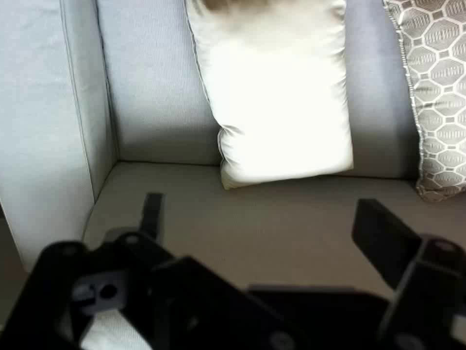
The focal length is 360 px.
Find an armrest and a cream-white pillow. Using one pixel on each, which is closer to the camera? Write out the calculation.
Armrest: at (30, 67), depth ≈ 65.1 cm
Cream-white pillow: at (268, 42), depth ≈ 58.8 cm
Compare the depths: 58.8 < 65.1
Answer: cream-white pillow
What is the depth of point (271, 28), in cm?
57.7
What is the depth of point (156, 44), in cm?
71.1
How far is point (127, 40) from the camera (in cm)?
71.1
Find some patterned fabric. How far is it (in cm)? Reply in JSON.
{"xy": [445, 27], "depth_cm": 55.0}
